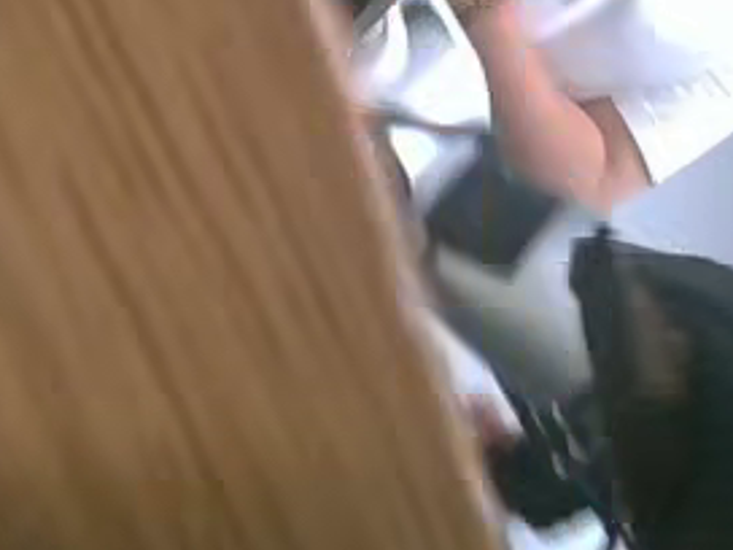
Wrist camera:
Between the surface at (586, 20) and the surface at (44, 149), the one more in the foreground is the surface at (44, 149).
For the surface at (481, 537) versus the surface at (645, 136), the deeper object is the surface at (645, 136).
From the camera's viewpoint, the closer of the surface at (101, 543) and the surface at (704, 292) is the surface at (101, 543).
